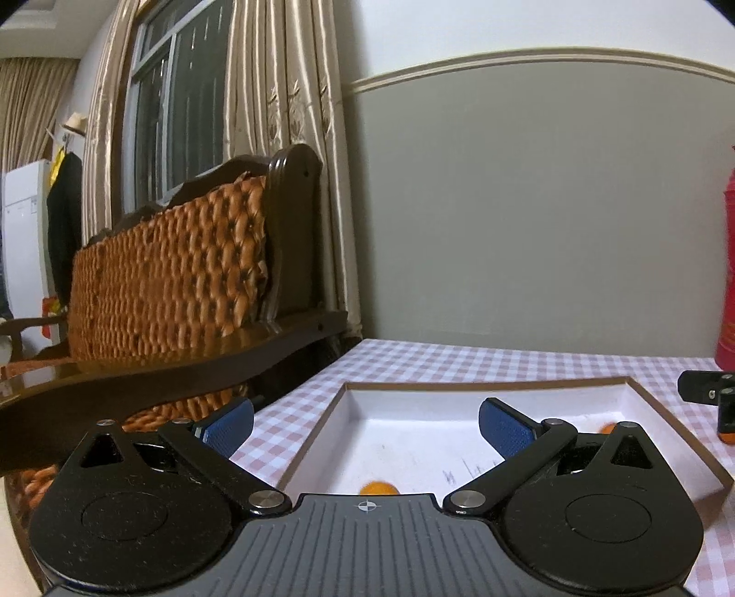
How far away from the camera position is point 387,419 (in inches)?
14.45

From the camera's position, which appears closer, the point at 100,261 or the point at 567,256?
the point at 567,256

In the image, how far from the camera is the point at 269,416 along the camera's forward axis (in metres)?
0.395

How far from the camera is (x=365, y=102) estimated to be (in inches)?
25.05

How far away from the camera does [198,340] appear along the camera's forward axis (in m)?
0.633

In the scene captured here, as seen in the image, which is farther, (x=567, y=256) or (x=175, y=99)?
(x=175, y=99)

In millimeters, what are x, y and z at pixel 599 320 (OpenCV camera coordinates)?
(416, 9, 512)

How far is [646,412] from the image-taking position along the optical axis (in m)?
0.251

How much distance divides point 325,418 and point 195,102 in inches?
57.98

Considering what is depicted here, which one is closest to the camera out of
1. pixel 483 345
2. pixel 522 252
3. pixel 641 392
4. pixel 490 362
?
pixel 641 392

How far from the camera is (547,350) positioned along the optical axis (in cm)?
57.1

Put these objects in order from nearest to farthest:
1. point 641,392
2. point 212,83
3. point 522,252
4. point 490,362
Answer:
point 641,392, point 490,362, point 522,252, point 212,83

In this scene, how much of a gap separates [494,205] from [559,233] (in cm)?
13.0

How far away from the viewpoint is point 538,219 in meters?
0.534

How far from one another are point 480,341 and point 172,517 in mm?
638

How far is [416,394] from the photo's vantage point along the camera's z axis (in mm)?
355

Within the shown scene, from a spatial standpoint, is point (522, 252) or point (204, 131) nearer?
point (522, 252)

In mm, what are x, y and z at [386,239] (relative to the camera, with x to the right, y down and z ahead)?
(39, -154, 686)

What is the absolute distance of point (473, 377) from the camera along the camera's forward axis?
0.468 m

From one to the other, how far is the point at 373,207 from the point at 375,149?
12.6 centimetres

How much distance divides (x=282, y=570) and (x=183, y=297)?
0.753 meters

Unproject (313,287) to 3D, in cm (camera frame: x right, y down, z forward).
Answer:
(-10.7, -5.7, 68.1)

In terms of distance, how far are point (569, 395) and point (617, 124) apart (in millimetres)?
488
